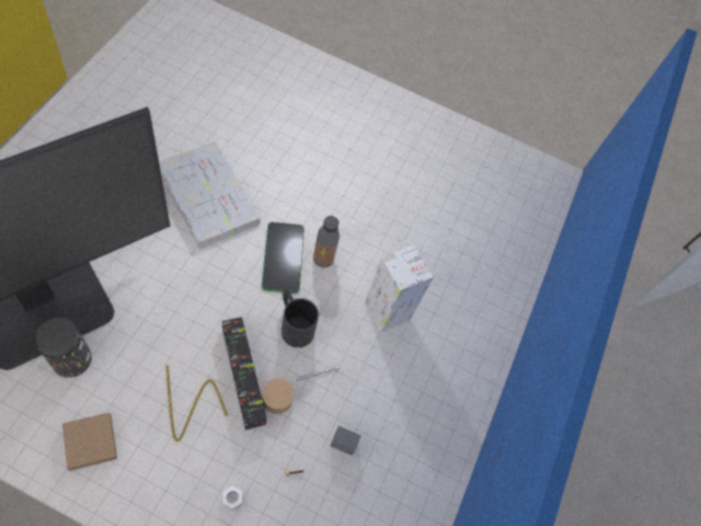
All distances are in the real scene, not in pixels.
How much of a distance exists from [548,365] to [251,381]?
19.98 inches

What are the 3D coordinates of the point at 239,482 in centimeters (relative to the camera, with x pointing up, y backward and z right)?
(-37.6, -114.6, -19.0)

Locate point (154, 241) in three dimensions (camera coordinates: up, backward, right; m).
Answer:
(0.043, -1.343, -0.392)

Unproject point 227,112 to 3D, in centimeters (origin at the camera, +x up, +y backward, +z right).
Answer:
(34.3, -152.4, -28.0)

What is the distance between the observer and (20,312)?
1.224 metres

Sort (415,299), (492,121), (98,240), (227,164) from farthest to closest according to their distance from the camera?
(492,121) > (227,164) > (415,299) > (98,240)

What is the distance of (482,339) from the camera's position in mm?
1341

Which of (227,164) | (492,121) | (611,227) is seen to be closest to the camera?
(611,227)

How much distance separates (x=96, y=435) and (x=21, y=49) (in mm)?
1696

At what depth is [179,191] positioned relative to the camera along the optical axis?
1373mm

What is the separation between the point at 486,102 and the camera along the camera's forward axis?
2.857 meters

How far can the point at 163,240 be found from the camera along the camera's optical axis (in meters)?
1.346

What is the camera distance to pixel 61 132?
1.436 metres

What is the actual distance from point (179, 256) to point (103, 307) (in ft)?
0.570

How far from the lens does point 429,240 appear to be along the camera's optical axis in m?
1.436

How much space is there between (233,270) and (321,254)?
0.586 feet

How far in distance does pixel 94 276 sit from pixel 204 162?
1.076 ft

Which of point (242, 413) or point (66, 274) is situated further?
point (66, 274)

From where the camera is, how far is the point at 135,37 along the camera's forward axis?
62.69 inches

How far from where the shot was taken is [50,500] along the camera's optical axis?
1.092 meters

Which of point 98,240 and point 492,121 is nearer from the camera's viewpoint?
point 98,240

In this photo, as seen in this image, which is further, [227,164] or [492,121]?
[492,121]

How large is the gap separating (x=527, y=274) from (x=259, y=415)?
0.646 m
